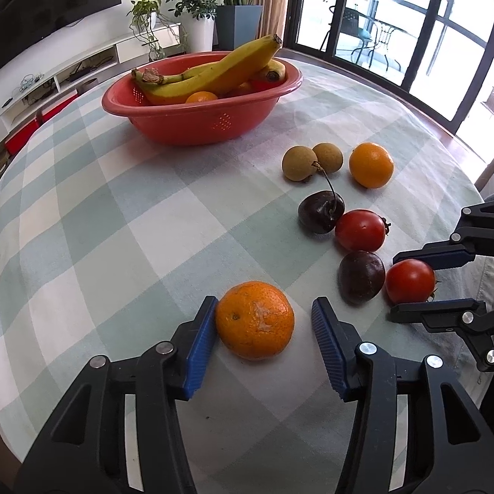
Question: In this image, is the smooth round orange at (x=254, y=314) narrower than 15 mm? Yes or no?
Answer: No

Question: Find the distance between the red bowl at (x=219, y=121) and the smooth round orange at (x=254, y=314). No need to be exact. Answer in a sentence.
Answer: I get 140 mm.

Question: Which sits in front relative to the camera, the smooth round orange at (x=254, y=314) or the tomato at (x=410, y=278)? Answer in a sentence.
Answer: The smooth round orange is closest.

